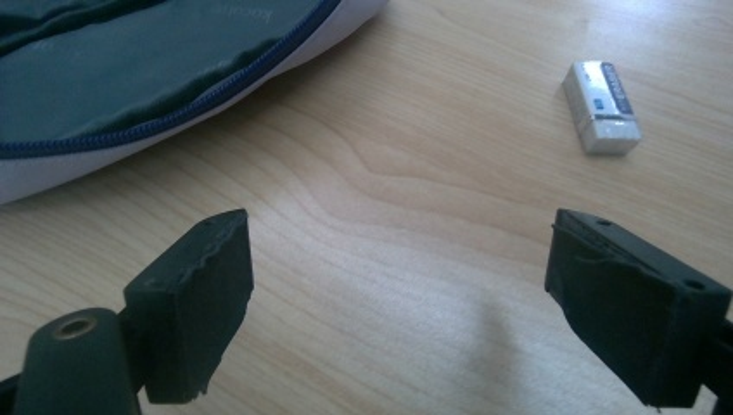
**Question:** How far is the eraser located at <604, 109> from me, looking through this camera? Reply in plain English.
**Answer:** I'd say 14.8 centimeters.

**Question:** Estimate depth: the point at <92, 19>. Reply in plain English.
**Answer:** Approximately 19.1 centimeters.

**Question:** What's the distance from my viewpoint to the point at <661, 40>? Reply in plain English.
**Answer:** It's 18.5 centimeters away.

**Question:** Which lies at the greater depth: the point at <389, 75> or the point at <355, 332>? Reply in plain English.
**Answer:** The point at <389, 75> lies farther out.

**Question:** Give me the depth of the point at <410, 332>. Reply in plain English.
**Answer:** Estimated at 11.9 centimeters.

